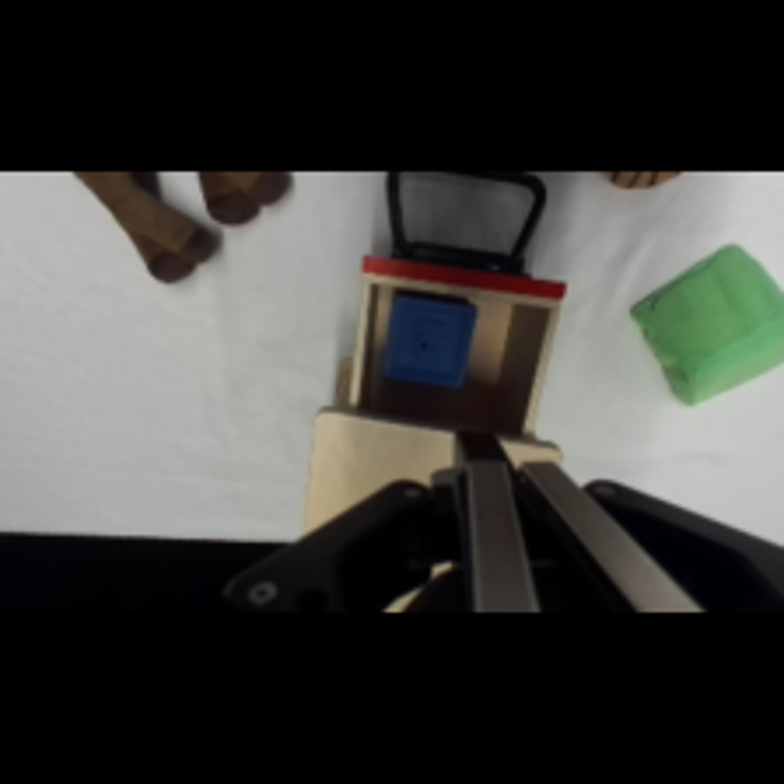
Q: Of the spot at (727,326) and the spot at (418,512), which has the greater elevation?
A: the spot at (418,512)
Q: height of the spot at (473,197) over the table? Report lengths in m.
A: roughly 0.000 meters
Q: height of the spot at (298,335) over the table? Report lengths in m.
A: roughly 0.000 meters
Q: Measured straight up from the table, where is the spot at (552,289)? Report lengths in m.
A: roughly 0.085 meters
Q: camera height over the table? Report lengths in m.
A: roughly 0.338 meters
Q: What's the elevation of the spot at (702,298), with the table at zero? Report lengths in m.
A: roughly 0.020 meters
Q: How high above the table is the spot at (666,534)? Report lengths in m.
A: roughly 0.258 meters
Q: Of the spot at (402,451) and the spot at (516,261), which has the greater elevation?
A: the spot at (402,451)
